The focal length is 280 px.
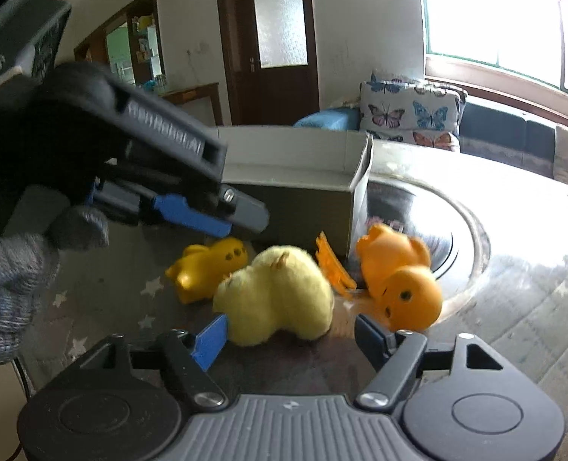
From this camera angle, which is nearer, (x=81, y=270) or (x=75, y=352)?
(x=75, y=352)

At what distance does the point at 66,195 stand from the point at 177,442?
0.116 meters

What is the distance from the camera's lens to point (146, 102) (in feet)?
0.272

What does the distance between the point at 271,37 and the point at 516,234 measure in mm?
2646

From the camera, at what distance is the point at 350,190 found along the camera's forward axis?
8.91 inches

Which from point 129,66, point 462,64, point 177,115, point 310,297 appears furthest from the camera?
point 129,66

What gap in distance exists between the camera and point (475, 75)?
1.698 meters

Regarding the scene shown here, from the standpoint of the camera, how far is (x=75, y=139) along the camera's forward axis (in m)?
0.077

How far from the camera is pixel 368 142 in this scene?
1.104ft

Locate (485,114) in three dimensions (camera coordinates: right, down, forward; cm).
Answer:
(126.8, -77.1, 133.6)

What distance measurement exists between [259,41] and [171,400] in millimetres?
2816

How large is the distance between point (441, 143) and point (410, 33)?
87.5 cm

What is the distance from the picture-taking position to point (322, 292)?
0.174m

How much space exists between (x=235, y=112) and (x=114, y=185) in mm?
2533

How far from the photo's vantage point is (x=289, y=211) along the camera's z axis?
0.255m

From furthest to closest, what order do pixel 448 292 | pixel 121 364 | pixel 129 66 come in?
1. pixel 129 66
2. pixel 448 292
3. pixel 121 364

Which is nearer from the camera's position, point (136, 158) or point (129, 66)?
point (136, 158)

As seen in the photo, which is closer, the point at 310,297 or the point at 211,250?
the point at 310,297

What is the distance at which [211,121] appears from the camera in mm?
2562

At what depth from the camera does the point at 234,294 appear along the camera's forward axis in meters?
0.171

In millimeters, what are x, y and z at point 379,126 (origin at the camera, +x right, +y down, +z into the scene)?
(549, -614, 1498)

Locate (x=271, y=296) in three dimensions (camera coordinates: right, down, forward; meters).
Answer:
(-0.008, 0.042, 0.174)

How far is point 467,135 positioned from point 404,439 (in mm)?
1942
